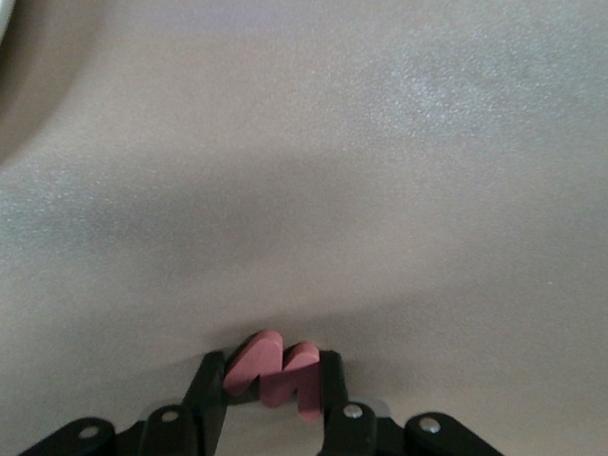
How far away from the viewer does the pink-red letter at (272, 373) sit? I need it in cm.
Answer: 15.1 centimeters or so.
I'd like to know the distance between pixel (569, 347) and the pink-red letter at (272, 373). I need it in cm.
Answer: Roughly 10.8 centimeters.
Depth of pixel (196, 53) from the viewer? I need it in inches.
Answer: Pixel (196, 53) sits about 5.5 inches away.
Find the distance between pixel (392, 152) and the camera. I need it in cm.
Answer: It's 14.7 centimeters away.
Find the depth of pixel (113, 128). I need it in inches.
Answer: It's 5.7 inches away.
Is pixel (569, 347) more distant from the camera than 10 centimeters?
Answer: yes
